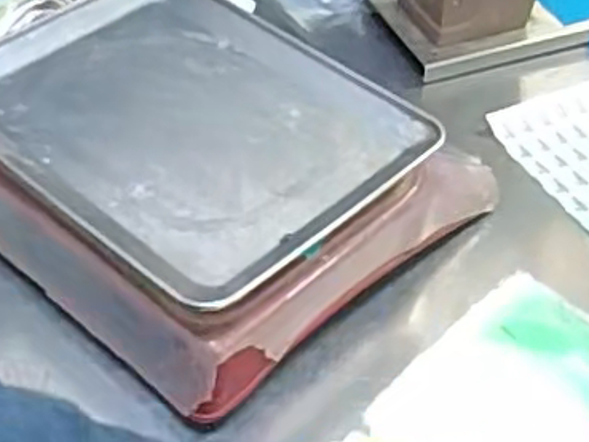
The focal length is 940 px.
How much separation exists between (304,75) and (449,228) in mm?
162

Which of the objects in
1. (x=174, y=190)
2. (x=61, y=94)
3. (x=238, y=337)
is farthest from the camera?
(x=61, y=94)

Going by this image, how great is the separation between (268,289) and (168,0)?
312mm

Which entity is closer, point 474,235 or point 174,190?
point 174,190

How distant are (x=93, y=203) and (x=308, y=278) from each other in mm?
151

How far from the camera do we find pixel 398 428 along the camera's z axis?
59.5 centimetres

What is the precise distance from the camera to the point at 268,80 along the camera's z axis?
28.63 inches

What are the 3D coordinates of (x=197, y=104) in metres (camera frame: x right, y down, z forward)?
(-0.073, -0.088, 0.708)

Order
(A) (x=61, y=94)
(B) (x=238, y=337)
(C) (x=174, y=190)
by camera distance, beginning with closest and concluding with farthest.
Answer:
(B) (x=238, y=337) < (C) (x=174, y=190) < (A) (x=61, y=94)

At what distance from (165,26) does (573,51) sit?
0.415 metres

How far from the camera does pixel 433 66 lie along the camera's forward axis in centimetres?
88.4

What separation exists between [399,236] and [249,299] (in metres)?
0.135

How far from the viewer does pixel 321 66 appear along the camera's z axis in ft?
2.395

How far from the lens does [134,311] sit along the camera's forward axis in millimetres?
621

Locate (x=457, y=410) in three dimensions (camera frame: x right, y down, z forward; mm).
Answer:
(105, 123, 604)

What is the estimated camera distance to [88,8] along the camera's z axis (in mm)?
781

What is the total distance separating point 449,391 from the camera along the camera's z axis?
24.11 inches

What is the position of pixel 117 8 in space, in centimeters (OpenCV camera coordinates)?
(-14.7, -17.6, 78.4)

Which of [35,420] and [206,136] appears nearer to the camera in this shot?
[35,420]

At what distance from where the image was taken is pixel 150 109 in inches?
27.69

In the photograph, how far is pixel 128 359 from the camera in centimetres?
63.6

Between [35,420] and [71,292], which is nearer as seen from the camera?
[35,420]

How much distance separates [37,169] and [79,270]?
7.5 centimetres
